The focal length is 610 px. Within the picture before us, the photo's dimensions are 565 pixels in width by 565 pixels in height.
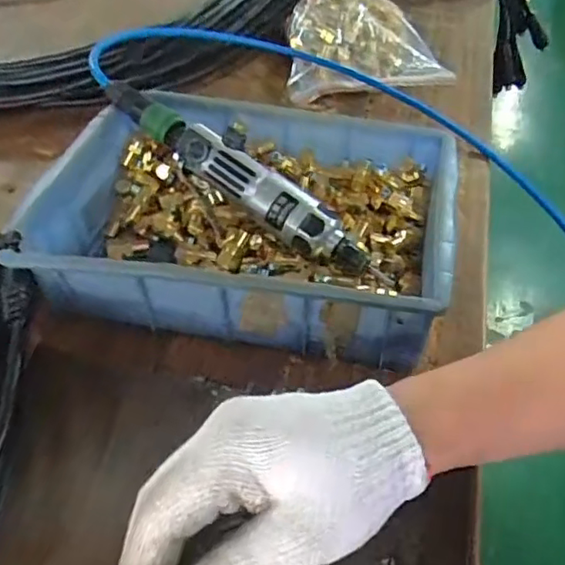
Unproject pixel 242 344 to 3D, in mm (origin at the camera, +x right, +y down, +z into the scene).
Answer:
(-28, 44, 452)

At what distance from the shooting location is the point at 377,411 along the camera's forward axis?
0.299 metres

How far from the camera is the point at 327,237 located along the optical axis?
44.9 centimetres

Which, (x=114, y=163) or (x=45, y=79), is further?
(x=45, y=79)

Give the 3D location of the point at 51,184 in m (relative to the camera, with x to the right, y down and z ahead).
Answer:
(-0.170, -0.074, 0.466)

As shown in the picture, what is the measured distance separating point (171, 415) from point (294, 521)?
15.0cm

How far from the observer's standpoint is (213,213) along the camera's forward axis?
1.619 ft

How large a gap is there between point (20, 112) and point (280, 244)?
0.345m

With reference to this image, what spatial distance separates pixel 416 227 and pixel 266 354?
16.3 cm

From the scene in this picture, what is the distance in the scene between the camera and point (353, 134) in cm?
51.6

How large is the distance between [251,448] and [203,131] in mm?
288

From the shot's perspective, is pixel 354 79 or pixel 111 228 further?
pixel 354 79

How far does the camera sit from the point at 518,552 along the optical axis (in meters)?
1.125

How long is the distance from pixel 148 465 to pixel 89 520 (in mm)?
40

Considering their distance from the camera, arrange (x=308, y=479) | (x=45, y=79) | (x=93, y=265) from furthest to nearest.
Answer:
1. (x=45, y=79)
2. (x=93, y=265)
3. (x=308, y=479)

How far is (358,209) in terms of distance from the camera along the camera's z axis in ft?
1.697

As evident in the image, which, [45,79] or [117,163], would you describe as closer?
[117,163]

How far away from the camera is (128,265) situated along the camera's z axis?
1.311 ft

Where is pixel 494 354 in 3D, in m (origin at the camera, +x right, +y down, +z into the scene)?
(0.124, 0.042, 0.349)

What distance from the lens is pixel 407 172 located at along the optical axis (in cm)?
49.9

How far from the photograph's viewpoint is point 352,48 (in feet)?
2.350

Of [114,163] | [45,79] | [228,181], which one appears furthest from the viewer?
[45,79]

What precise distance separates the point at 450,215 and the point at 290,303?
13.6 cm
